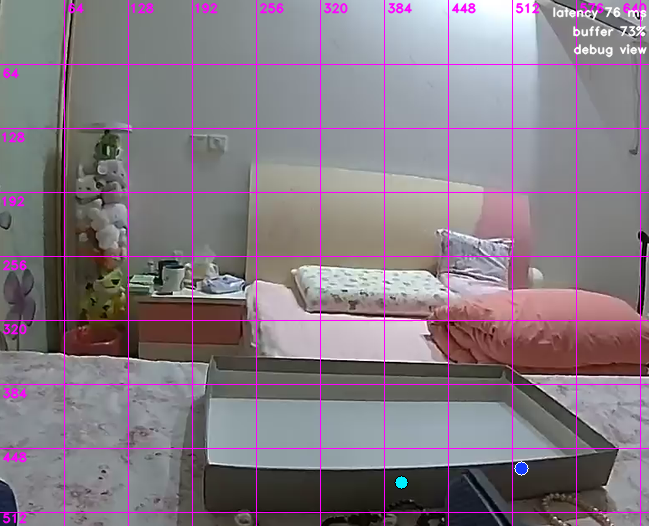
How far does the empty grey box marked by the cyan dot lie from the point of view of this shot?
0.3 metres
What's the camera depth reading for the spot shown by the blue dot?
0.3 metres
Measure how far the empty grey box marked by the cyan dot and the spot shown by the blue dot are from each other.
0.1 metres
